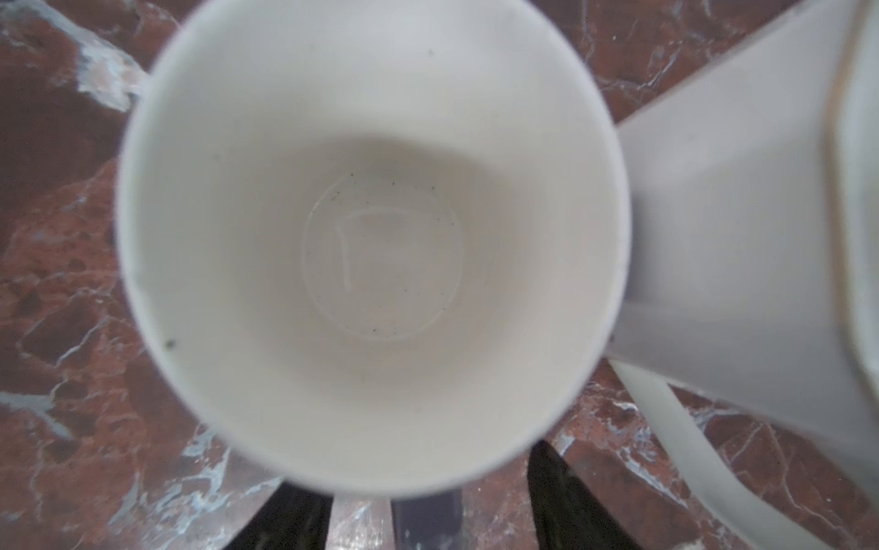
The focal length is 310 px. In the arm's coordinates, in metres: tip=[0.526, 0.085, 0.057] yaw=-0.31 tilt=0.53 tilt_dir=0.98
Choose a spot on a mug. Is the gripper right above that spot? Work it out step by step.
Mug: at (376, 228)
Going straight down, the gripper lands at: (424, 454)
Gap right in the image ≈ -0.015 m
Gap up in the image ≈ 0.071 m
Image right, in the arm's axes = (cos(yaw), sin(yaw)) = (cos(-0.31), sin(-0.31)) = (0.952, -0.305)
Image up, in the arm's axes = (-sin(yaw), cos(yaw)) = (0.305, 0.952)
Move = gap right · image right + gap up · image up = -0.015 · (0.952, -0.305) + 0.071 · (0.305, 0.952) = (0.007, 0.072) m
Goal = tip + move = (0.526, 0.085) + (0.007, 0.072) = (0.533, 0.157) m
Length of the move = √(0.007² + 0.072²) = 0.072 m
Lined up (within 0.02 m)? 0.072 ≥ 0.02, so no
